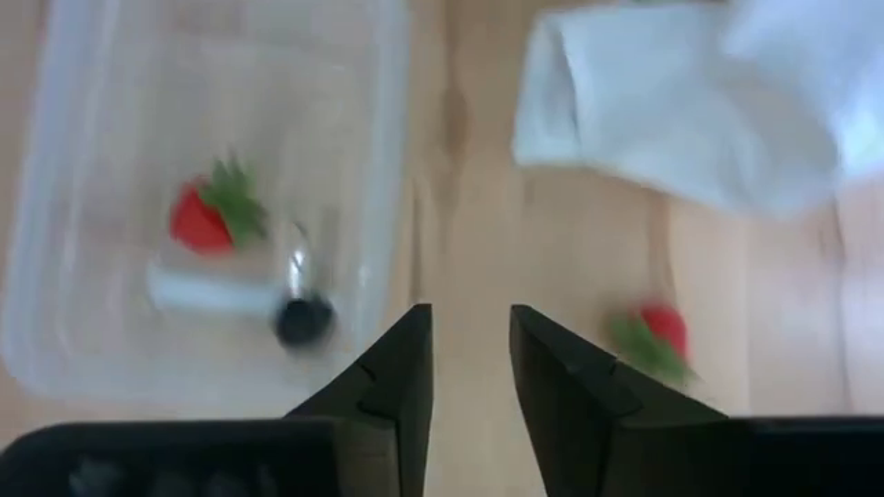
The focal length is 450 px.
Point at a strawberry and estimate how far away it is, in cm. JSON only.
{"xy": [216, 221], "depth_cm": 18.8}
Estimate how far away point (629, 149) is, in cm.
20.7
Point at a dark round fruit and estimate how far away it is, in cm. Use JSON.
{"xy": [305, 315], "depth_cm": 19.3}
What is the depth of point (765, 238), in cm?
23.1
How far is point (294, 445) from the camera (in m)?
0.035
